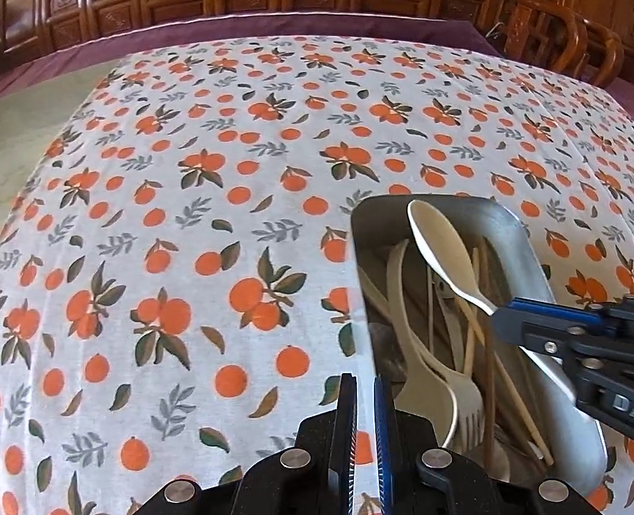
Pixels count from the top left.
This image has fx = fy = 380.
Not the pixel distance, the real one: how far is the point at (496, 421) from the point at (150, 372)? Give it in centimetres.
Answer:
22.2
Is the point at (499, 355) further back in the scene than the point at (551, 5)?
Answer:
no
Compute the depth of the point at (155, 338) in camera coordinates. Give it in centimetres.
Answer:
23.4
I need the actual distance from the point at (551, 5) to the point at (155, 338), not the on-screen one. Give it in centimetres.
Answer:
104.2
